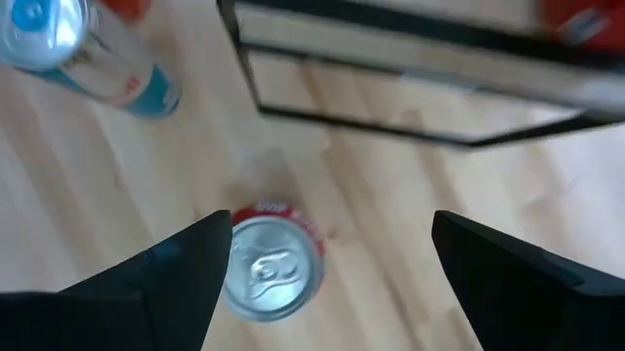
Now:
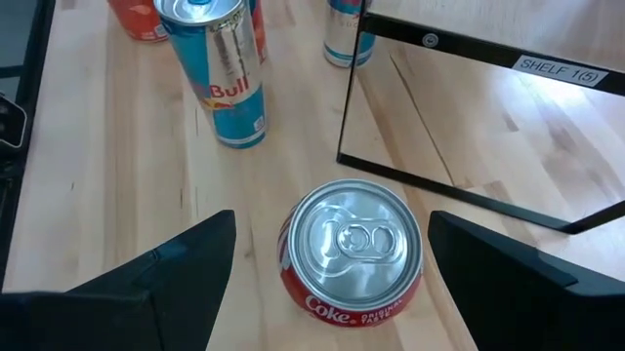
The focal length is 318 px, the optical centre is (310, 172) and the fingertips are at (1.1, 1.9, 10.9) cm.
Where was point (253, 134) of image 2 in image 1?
[165, 108]
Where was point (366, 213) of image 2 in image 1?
[273, 243]
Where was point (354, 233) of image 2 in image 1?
[265, 265]
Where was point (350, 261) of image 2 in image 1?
[266, 286]
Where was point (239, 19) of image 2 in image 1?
[98, 36]
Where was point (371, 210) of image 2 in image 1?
[277, 239]
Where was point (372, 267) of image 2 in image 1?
[283, 286]
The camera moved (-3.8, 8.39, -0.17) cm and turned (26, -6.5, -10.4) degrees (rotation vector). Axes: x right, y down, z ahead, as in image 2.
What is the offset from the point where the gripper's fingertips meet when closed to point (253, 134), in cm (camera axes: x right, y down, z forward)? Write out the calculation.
Match in image 1: (165, 108)
Lens distortion: small
Corrected for the turn = (165, 108) rotated by (-26, 6.5, 10.4) degrees = (208, 233)
Parallax in y = 233 - 134 = 99 px
Pixels from centre = 233 - 172 = 61 px
Depth = (focal length * move down - pixels from centre * move ahead) / parallax = (318 * 8.39 - 61 * (-0.17)) / 99 = (2668.02 - (-10.37)) / 99 = 2678.39 / 99 = 27.1 cm
Right of the camera = (x - centre x) * depth / focal length = (253 - 310) * 27.1 / 318 = -4.9 cm
Down from the camera = (y - centre y) * depth / focal length = (134 - 172) * 27.1 / 318 = -3.2 cm
From the fingertips = (right, down, depth) - fingertips = (-4.9, -3.2, 27.1) - (1.1, 1.9, 10.9) = (-6.0, -5.1, 16.2) cm
If I closed now, would that point be between the fingertips? no
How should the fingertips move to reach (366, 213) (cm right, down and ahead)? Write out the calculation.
Match in image 1: (273, 243)
Lens distortion: small
Corrected for the turn = (273, 243) rotated by (-26, 6.5, 10.4) degrees = (275, 416)
Parallax in y = 416 - 213 = 203 px
Pixels from centre = 416 - 172 = 244 px
Depth = (focal length * move down - pixels from centre * move ahead) / parallax = (318 * 8.39 - 244 * (-0.17)) / 203 = (2668.02 - (-41.48)) / 203 = 2709.5 / 203 = 13.3 cm
Right of the camera = (x - centre x) * depth / focal length = (366 - 310) * 13.3 / 318 = 2.3 cm
Down from the camera = (y - centre y) * depth / focal length = (213 - 172) * 13.3 / 318 = 1.7 cm
From the fingertips = (right, down, depth) - fingertips = (2.3, 1.7, 13.3) - (1.1, 1.9, 10.9) = (1.2, -0.2, 2.4) cm
If I closed now, would that point be between the fingertips? no
